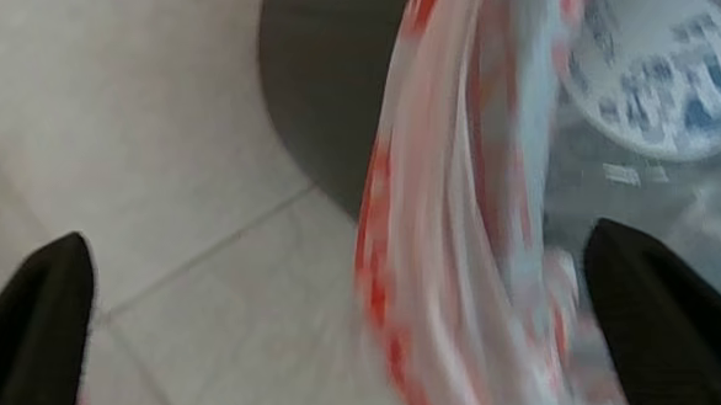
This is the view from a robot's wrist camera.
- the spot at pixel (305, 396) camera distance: 0.516 m
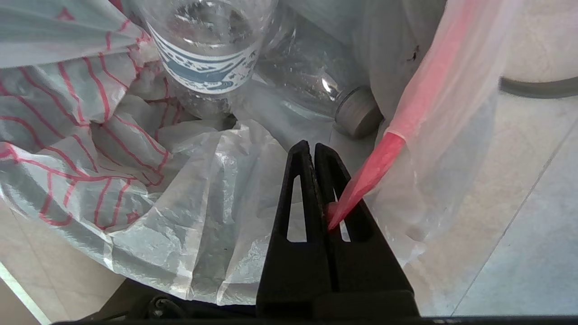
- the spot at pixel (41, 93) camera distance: 0.167 m
